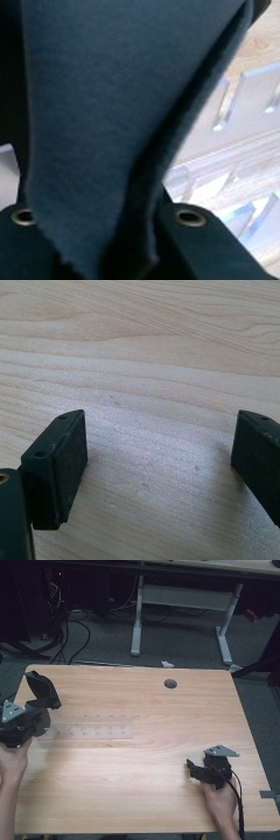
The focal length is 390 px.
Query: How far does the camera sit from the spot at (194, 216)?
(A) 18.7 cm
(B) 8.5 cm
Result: (B) 8.5 cm
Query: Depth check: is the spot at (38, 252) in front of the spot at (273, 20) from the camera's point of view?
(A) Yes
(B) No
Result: (A) Yes
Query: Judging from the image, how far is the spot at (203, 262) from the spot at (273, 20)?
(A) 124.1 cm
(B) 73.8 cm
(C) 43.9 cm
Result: (C) 43.9 cm
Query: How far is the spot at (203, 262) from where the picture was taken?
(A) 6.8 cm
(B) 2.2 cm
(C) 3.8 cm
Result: (A) 6.8 cm
